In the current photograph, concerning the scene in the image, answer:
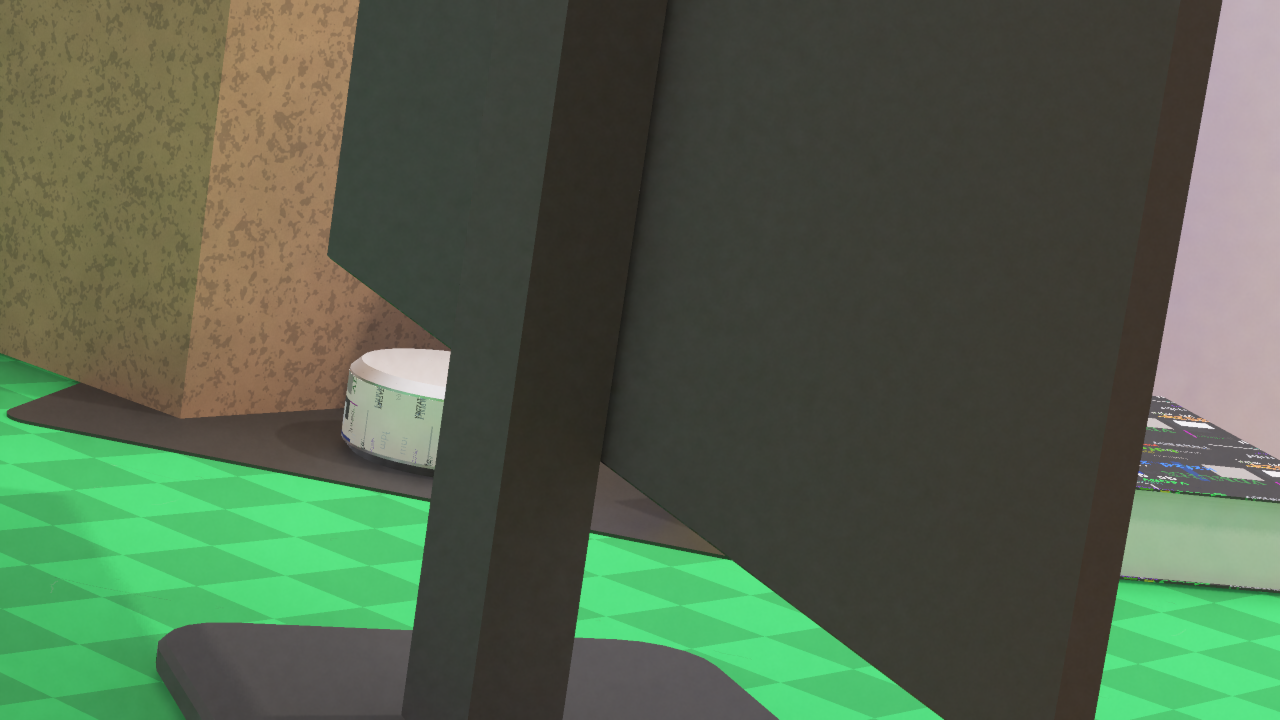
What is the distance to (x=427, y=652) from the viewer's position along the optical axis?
775 millimetres

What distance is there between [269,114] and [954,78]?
2.032ft

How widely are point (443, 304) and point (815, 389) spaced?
0.271m

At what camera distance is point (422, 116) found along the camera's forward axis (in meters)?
0.911

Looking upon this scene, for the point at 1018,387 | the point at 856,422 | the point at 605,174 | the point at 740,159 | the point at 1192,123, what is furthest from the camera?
the point at 605,174

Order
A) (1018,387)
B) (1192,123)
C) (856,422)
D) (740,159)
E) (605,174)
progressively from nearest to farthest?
(1192,123), (1018,387), (856,422), (740,159), (605,174)

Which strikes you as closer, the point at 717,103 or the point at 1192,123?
the point at 1192,123

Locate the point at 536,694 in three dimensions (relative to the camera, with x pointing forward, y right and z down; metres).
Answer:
(0.745, -0.026, 0.084)

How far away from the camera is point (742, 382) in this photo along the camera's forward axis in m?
0.660

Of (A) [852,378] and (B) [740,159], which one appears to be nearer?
(A) [852,378]

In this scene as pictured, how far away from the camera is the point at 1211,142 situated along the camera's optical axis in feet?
12.943

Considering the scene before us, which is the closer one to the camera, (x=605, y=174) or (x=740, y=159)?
(x=740, y=159)

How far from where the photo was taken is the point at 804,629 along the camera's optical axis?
983mm

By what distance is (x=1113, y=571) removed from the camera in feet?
1.693

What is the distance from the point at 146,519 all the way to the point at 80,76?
26.0cm

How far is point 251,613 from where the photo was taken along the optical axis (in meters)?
0.905

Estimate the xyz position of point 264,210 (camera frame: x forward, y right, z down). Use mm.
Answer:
(1165, -147, -59)

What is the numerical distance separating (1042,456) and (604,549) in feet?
1.744

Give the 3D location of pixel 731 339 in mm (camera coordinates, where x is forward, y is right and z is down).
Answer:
(668, 21, -5)

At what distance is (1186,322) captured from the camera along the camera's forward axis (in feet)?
13.087

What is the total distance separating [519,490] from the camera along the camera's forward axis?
73.1 centimetres

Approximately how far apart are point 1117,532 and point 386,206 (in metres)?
0.463

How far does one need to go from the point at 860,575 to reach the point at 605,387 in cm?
15.2
